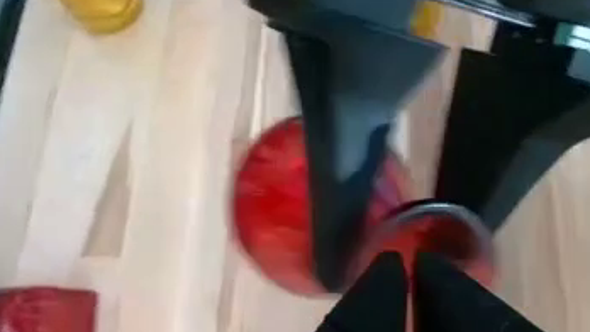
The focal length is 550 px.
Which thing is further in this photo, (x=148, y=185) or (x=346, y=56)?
(x=148, y=185)

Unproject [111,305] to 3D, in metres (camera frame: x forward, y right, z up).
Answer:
(0.436, -0.140, -0.108)

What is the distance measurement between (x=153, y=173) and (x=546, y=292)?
32.6 cm

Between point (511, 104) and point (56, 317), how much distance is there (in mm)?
351

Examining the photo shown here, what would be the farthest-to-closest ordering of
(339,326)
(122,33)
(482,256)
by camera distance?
(122,33)
(482,256)
(339,326)

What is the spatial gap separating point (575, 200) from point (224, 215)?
0.279 meters

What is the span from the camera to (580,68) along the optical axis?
0.126 metres

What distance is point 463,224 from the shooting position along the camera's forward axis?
13.3 cm

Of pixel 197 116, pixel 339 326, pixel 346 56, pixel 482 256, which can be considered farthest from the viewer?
pixel 197 116

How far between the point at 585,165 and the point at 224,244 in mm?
295

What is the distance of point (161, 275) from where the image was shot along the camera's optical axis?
1.440ft

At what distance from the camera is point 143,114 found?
490 mm

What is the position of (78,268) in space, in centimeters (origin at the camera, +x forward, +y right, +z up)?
(45.0, -16.8, -8.1)

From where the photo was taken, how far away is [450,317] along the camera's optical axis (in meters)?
0.073

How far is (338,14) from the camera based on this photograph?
0.330 ft

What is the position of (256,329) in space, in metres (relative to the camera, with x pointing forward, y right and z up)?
(0.414, -0.027, -0.122)

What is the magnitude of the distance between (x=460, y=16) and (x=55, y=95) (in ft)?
1.197

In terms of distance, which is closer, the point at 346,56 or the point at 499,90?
the point at 346,56

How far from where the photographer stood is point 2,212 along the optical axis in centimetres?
47.6

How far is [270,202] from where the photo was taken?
15.2cm

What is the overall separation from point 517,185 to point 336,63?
63 mm

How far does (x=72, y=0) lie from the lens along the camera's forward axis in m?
0.479

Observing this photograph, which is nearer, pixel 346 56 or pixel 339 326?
pixel 339 326
